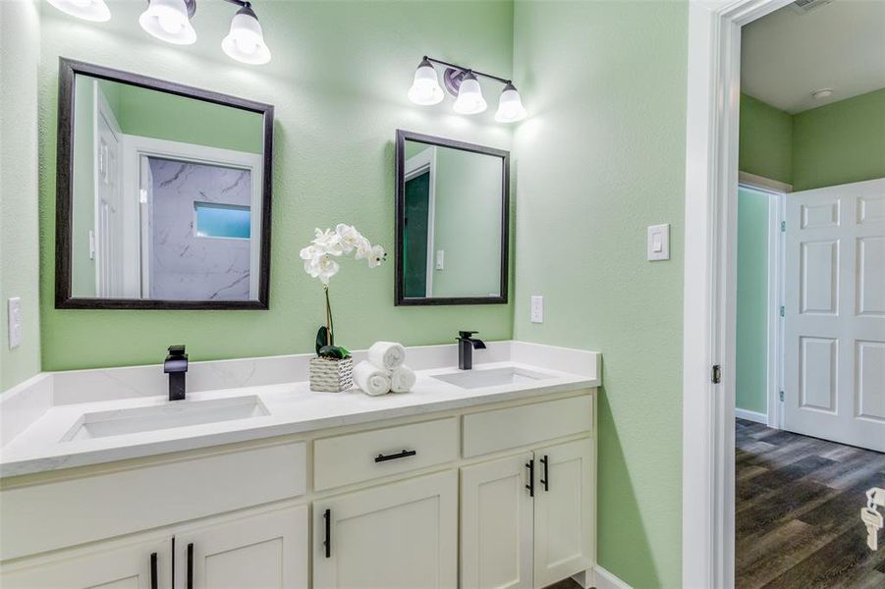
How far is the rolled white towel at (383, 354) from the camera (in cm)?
149.4
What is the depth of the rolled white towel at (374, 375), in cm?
144.7
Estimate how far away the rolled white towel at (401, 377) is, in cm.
147.9
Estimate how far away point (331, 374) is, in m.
1.517
